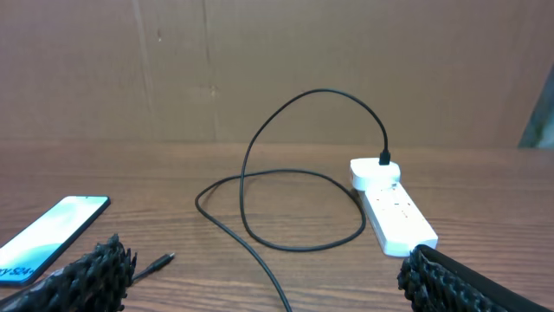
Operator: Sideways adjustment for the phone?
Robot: 11.5 in left.
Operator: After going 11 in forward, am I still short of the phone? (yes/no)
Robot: No.
